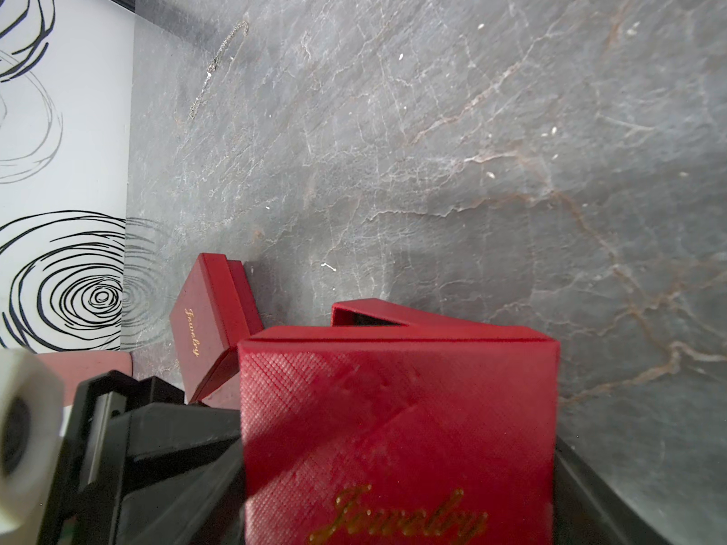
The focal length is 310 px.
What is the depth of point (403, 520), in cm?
7.6
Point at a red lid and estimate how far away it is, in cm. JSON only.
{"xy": [395, 425], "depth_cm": 7.7}
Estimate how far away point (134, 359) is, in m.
0.49
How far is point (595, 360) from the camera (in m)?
0.11
